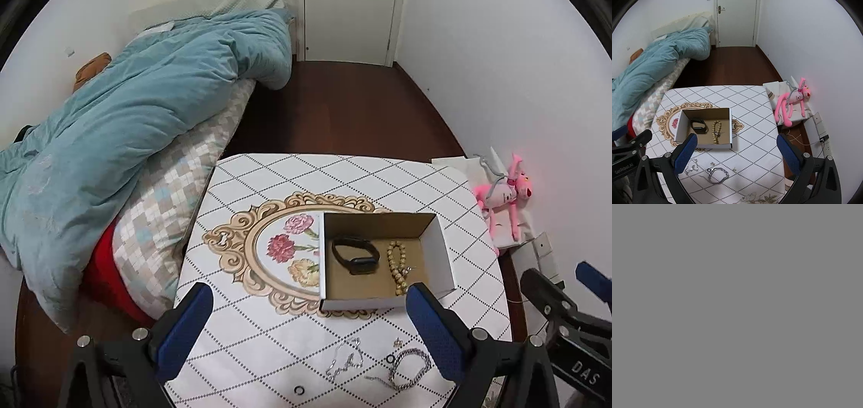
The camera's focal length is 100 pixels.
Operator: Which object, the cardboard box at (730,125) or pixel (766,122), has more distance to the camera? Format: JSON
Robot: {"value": "pixel (766,122)"}
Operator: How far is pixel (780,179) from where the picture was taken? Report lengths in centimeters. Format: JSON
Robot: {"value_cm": 23.1}
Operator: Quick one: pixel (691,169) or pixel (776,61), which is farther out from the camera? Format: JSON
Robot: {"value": "pixel (776,61)"}
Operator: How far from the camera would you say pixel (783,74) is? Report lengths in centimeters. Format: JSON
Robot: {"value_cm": 105.1}
